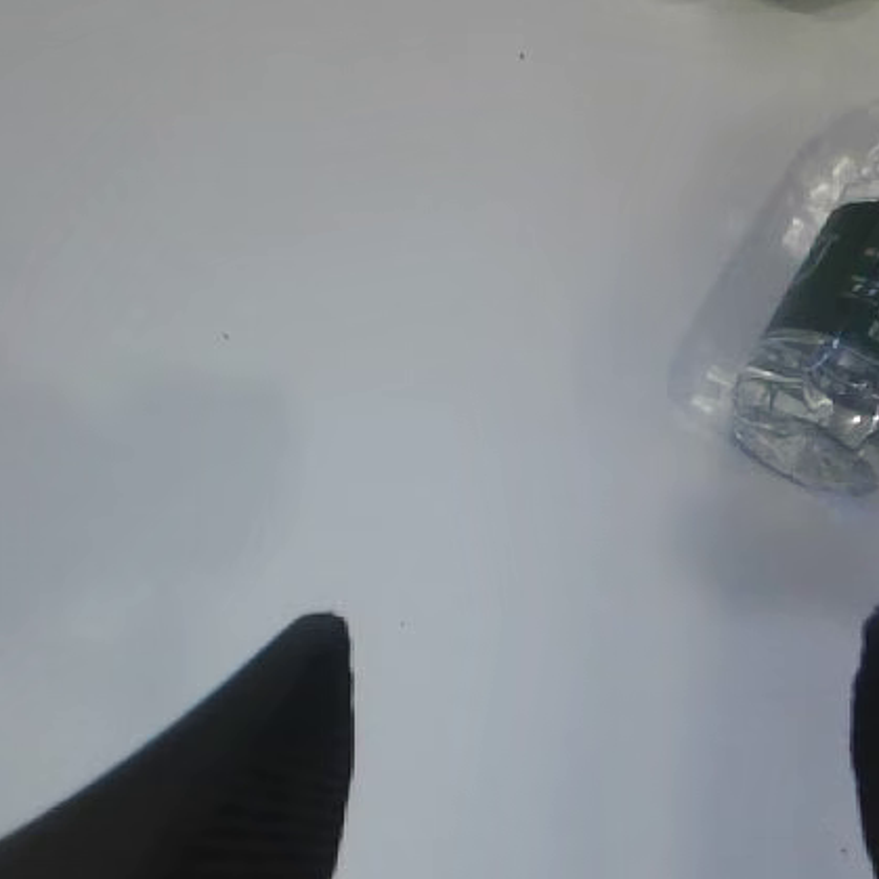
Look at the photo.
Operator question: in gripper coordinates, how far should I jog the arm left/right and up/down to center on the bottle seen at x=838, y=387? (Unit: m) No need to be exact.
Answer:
0.07 to the right / 0.03 down
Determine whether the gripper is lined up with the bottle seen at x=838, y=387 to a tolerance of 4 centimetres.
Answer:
Nope.
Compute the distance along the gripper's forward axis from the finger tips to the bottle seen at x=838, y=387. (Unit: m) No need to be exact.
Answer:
0.19
